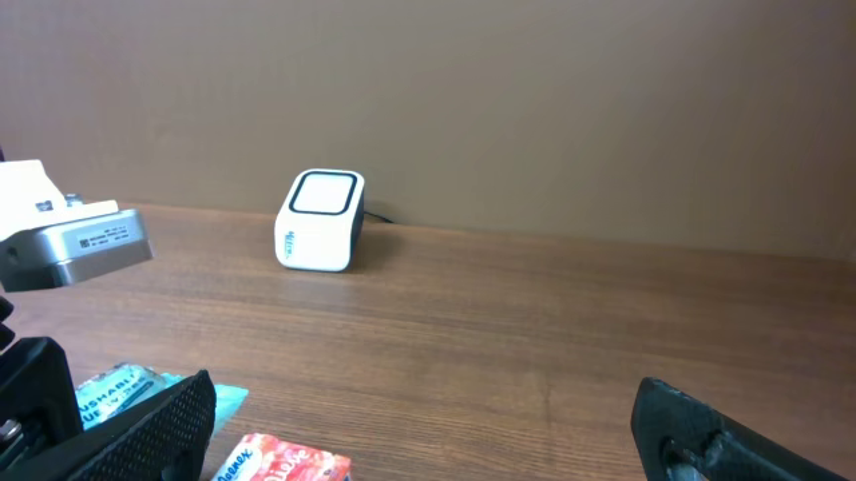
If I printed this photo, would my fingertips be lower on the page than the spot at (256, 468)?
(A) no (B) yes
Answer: A
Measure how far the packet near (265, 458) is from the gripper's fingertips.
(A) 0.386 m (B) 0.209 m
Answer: B
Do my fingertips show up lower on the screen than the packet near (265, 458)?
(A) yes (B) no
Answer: B
